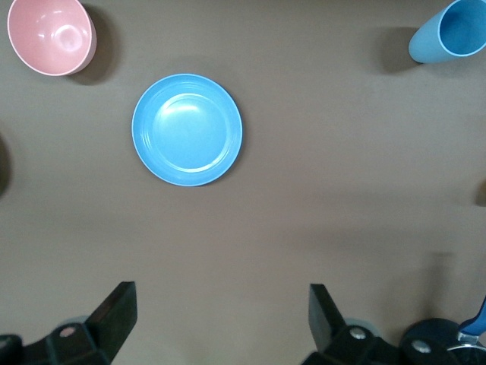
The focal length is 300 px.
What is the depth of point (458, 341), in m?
0.549
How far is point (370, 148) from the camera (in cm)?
54.4
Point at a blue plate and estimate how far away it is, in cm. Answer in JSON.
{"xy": [187, 129], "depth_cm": 54.1}
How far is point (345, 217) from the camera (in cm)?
57.0
